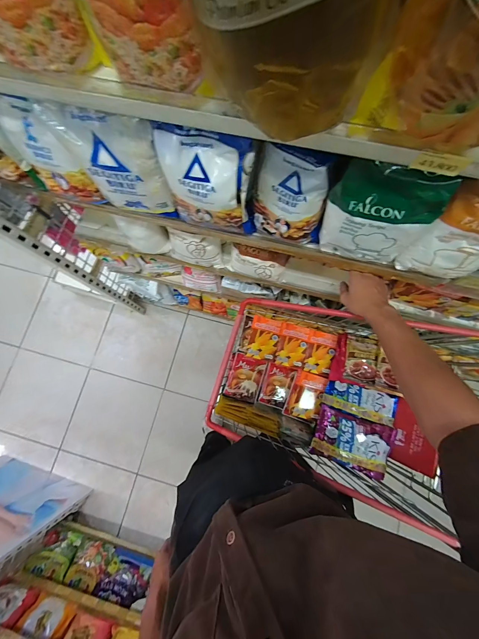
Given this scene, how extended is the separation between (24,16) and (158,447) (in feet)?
4.756

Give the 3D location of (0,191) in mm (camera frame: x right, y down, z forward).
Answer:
(-555, -298, 627)

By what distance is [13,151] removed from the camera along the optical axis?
18.81 inches

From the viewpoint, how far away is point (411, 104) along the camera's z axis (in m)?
0.228

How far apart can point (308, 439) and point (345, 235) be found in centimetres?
57.1

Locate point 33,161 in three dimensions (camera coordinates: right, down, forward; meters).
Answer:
(-0.360, -0.275, 0.471)

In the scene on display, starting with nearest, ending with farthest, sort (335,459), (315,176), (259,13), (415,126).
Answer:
(259,13) < (415,126) < (315,176) < (335,459)

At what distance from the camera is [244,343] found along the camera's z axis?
0.820 metres

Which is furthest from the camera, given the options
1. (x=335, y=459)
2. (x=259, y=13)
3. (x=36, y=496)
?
(x=36, y=496)

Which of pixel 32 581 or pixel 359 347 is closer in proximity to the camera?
pixel 359 347

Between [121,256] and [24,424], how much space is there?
1.163m

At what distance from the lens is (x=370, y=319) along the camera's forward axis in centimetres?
49.2

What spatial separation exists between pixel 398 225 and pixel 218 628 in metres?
0.492

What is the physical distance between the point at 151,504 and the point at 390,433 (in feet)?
3.795

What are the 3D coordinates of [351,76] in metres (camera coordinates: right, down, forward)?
(0.094, -0.205, 0.228)

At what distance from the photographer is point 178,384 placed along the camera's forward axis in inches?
55.25

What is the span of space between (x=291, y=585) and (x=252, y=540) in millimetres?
50

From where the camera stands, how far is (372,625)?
191 millimetres

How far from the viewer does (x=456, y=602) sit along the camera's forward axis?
0.182 meters

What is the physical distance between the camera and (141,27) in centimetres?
22.0

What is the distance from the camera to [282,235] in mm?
489

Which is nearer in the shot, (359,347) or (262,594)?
(262,594)

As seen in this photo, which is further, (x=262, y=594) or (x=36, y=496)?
(x=36, y=496)
